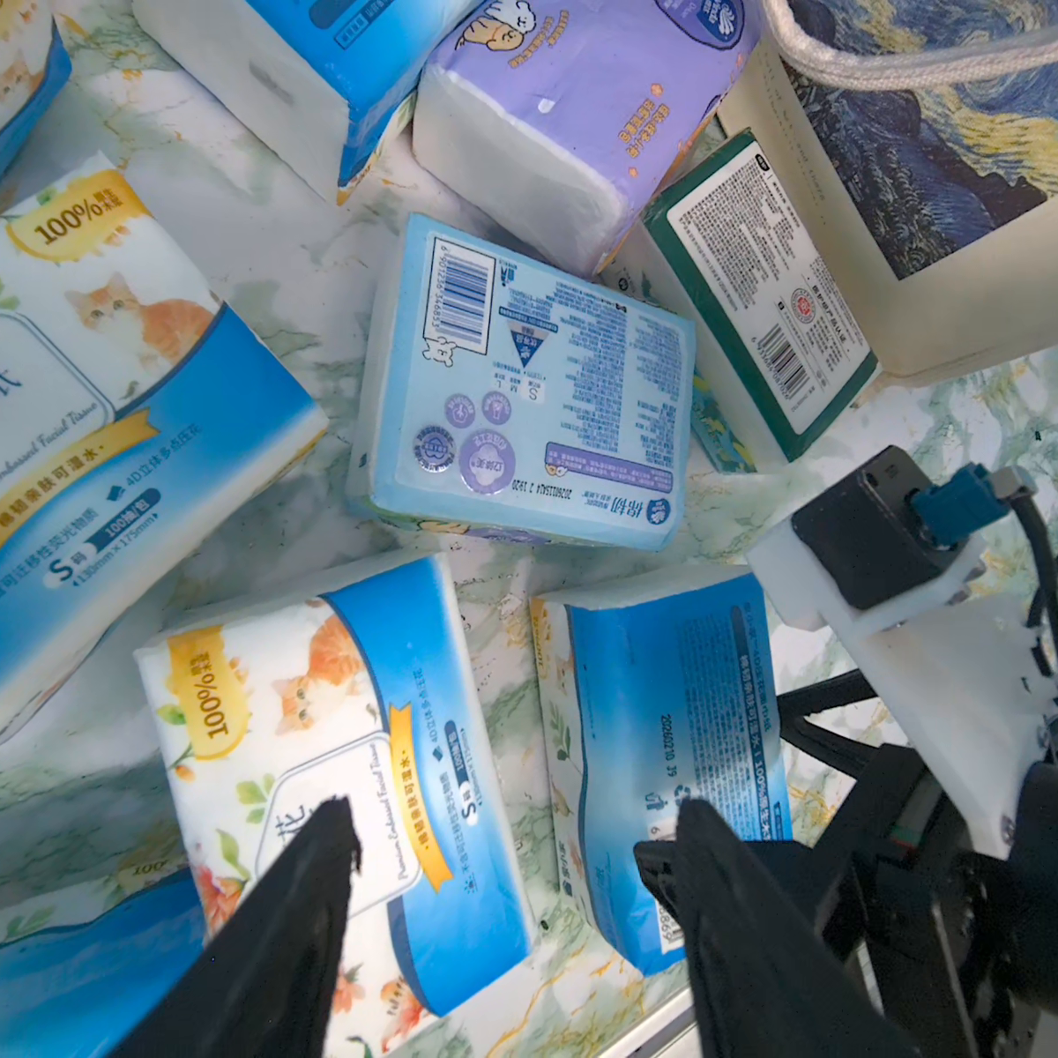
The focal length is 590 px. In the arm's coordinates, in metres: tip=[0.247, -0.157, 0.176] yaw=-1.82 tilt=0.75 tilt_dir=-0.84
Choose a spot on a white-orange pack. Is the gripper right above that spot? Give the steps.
White-orange pack: at (324, 733)
Going straight down, the gripper lands at: (358, 715)
Offset right in the image ~ -0.010 m
Offset up in the image ~ -0.004 m
Image right, in the arm's axes = (cos(yaw), sin(yaw)) = (cos(-1.82), sin(-1.82)) = (-0.247, -0.969)
Image up, in the arm's axes = (-sin(yaw), cos(yaw)) = (0.969, -0.247)
Move = offset right * image right + offset up * image up = -0.010 * (-0.247, -0.969) + (-0.004) * (0.969, -0.247) = (-0.001, 0.011) m
Target = tip + move = (0.247, -0.157) + (-0.001, 0.011) = (0.246, -0.146) m
Length of the move = sqrt((-0.001)**2 + 0.011**2) = 0.011 m
Lined up (within 0.02 m)? 0.011 < 0.02, so yes
